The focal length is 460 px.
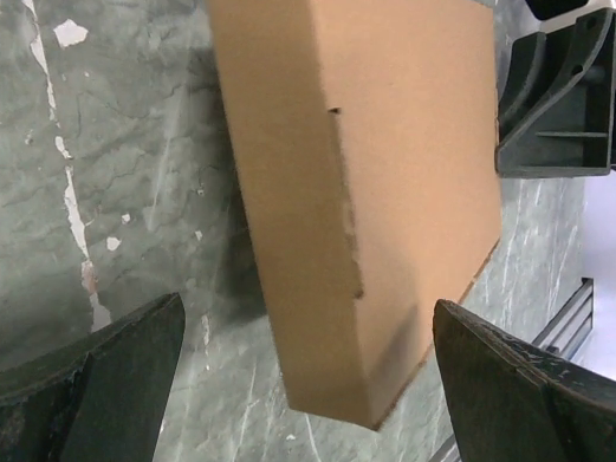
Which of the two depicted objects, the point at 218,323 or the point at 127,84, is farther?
the point at 218,323

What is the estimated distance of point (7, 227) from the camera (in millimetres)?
121

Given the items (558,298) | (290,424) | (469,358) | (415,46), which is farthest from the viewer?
(558,298)

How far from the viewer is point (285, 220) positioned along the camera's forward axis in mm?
125

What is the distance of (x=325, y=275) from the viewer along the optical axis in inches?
4.89

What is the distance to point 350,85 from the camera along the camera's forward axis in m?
0.122

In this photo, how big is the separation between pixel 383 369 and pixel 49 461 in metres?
0.091

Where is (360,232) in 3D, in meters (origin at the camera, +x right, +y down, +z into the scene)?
(0.014, 0.000, 0.124)

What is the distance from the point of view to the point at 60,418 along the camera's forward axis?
78mm

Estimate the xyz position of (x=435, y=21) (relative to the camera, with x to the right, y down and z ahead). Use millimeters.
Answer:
(49, -81, 181)

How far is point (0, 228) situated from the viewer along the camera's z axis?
0.120 meters

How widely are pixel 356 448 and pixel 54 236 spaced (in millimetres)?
188

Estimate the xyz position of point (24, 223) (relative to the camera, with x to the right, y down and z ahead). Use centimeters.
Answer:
(-7.6, -0.2, 12.4)

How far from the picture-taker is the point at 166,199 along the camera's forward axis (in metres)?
0.155

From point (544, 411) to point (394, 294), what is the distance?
0.229 ft

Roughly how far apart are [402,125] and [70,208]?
0.342 ft

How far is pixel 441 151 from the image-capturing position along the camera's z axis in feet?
0.609

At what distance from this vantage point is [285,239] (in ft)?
0.415

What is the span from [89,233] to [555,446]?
128 mm

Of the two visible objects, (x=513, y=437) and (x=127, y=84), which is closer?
(x=513, y=437)

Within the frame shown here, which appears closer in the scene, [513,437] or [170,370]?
[513,437]

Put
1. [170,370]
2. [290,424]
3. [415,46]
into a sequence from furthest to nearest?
[290,424]
[415,46]
[170,370]

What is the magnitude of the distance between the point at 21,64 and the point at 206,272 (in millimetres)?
83
